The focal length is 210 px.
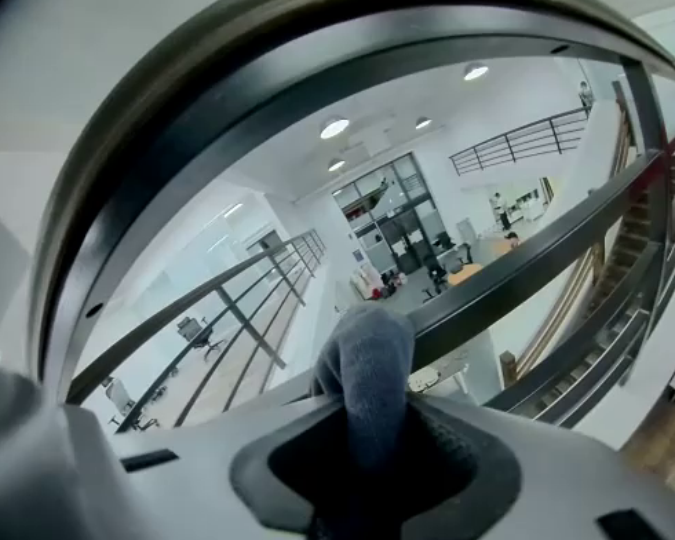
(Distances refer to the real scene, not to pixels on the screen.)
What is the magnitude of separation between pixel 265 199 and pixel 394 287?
5740 millimetres

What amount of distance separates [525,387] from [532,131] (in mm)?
6518

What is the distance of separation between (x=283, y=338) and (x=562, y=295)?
354.4cm

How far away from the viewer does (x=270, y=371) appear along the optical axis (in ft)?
5.066

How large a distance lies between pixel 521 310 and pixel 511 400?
257.4 cm

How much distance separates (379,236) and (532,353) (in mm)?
6835

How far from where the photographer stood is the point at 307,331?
2.154 metres

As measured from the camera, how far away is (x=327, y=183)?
298.19 inches

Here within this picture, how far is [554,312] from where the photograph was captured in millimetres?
1790

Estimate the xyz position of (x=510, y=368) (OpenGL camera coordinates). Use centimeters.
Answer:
(216.6, -123.0, -189.2)

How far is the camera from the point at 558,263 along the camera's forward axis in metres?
0.119

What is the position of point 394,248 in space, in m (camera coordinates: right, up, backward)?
(2.312, 0.904, -8.261)

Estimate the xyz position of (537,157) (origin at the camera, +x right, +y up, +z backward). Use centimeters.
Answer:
(490.0, 307.9, -352.8)

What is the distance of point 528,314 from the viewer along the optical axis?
6.048 feet

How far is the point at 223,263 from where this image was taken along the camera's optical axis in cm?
499.0

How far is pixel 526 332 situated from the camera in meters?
1.901

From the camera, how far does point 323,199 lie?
7.833 metres

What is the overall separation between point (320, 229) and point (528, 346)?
7.288m
